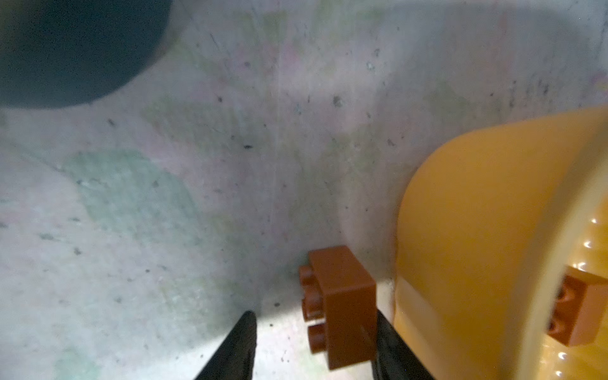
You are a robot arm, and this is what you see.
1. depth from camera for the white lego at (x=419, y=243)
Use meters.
There isn't a white lego in this view.
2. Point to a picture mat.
This image doesn't seem to have a picture mat in it.
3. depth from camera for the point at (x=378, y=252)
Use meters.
0.110 m, roughly.
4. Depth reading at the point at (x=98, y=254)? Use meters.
Maybe 0.082 m.
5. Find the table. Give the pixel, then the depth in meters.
(x=230, y=165), 0.087 m
